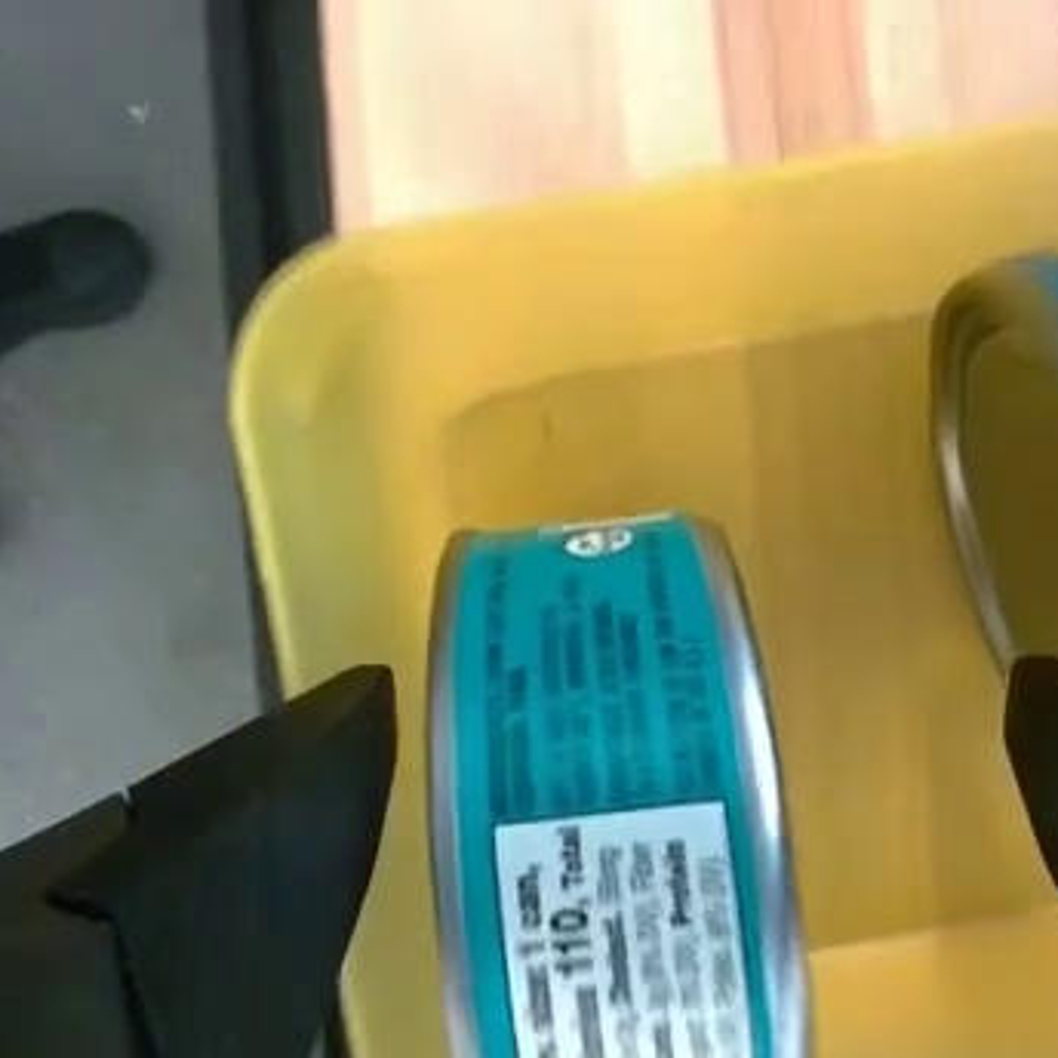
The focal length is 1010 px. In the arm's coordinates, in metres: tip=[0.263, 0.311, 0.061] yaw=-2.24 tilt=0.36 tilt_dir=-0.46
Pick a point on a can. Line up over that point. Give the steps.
Can: at (613, 862)
Spot straight below the gripper: (729, 720)
Error right in the image ≈ -0.011 m
Error up in the image ≈ -0.010 m
Image right, in the arm's axes = (cos(yaw), sin(yaw)) = (cos(-2.24), sin(-2.24)) = (-0.620, -0.784)
Image up, in the arm's axes = (-sin(yaw), cos(yaw)) = (0.784, -0.620)
Move = error right · image right + error up · image up = -0.011 · (-0.620, -0.784) + (-0.010) · (0.784, -0.620) = (-0.001, 0.015) m
Target = tip + move = (0.263, 0.311) + (-0.001, 0.015) = (0.262, 0.326) m
Distance to move = √((-0.001)² + 0.015²) = 0.015 m
Lined up to begin with (within 0.02 m)? 0.015 < 0.02, so yes
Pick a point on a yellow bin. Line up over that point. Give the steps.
Yellow bin: at (632, 352)
Spot straight below the gripper: (729, 720)
Error right in the image ≈ -0.016 m
Error up in the image ≈ 0.052 m
Image right, in the arm's axes = (cos(yaw), sin(yaw)) = (cos(-2.24), sin(-2.24)) = (-0.620, -0.784)
Image up, in the arm's axes = (-sin(yaw), cos(yaw)) = (0.784, -0.620)
Move = error right · image right + error up · image up = -0.016 · (-0.620, -0.784) + 0.052 · (0.784, -0.620) = (0.051, -0.020) m
Target = tip + move = (0.263, 0.311) + (0.051, -0.020) = (0.314, 0.291) m
Distance to move = √(0.051² + (-0.020)²) = 0.055 m
Lined up to begin with (within 0.02 m)? 0.055 ≥ 0.02, so no
